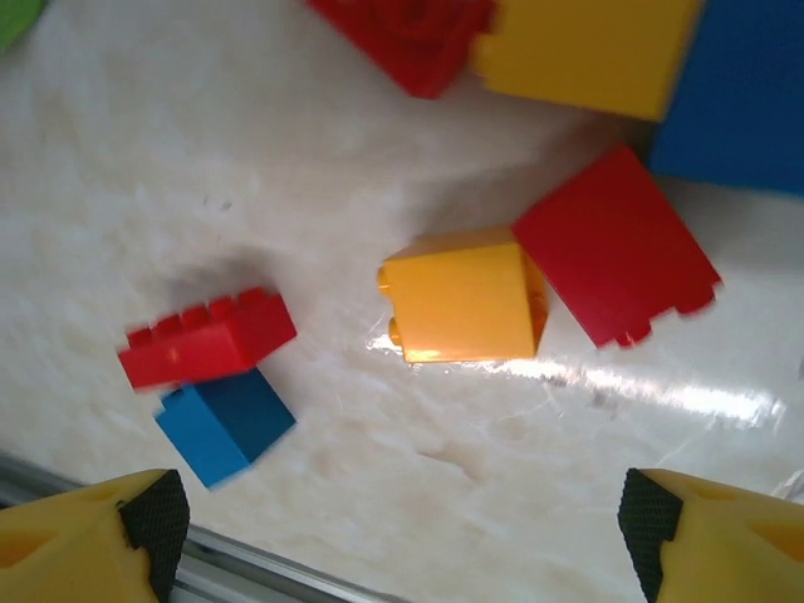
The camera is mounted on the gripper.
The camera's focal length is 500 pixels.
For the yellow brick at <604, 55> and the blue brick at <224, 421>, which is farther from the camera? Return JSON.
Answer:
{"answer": "blue brick"}
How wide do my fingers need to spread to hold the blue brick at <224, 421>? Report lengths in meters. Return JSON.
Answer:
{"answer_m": 0.043}
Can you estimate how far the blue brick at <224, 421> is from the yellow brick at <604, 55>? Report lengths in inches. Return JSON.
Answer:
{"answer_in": 6.6}
